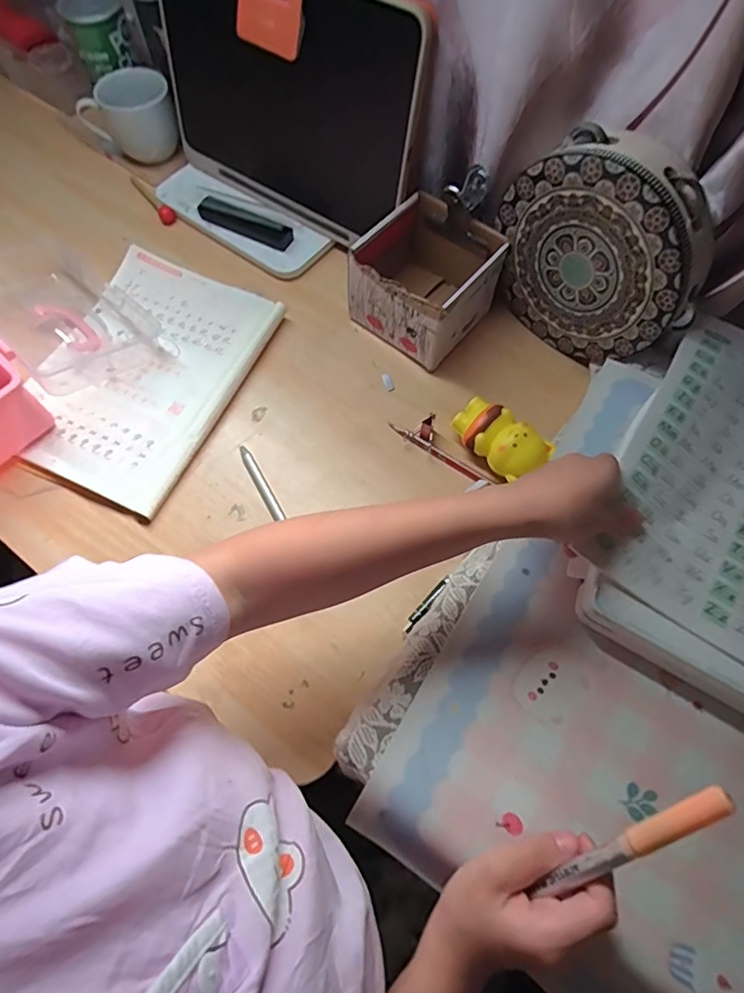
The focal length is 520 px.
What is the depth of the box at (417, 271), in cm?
50.6
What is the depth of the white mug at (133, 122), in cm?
61.9
